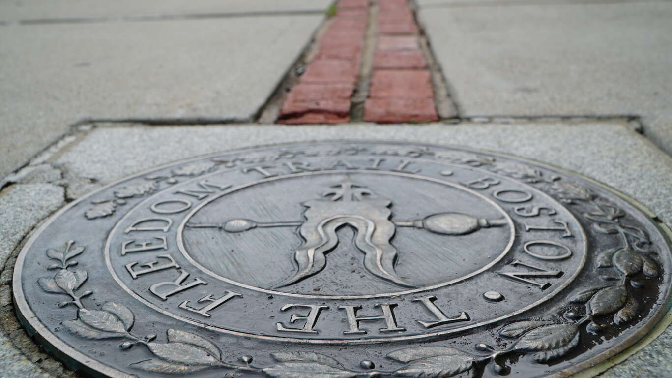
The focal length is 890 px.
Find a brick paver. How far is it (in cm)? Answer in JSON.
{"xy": [400, 110], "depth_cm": 114.3}
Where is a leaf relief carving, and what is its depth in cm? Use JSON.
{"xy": [547, 337], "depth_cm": 63.3}
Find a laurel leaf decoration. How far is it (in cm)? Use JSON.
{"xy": [167, 366], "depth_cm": 62.2}
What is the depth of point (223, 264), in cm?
73.5
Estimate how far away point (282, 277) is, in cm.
71.4
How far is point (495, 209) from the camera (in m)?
0.815
